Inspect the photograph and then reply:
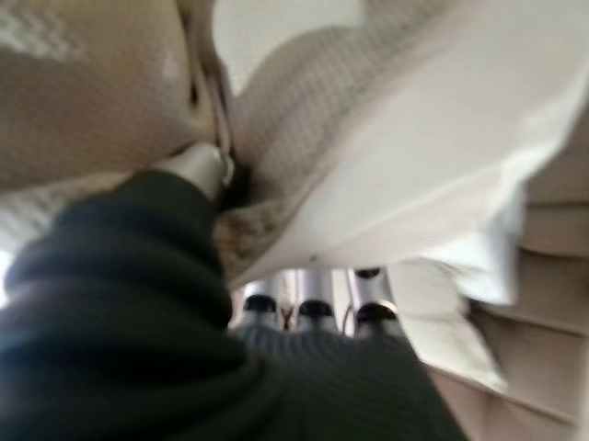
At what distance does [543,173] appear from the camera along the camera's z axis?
511 mm

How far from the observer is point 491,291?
2.201 feet

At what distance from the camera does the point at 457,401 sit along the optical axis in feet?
2.436

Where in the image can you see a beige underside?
[304, 148]

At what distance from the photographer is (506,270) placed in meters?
0.644
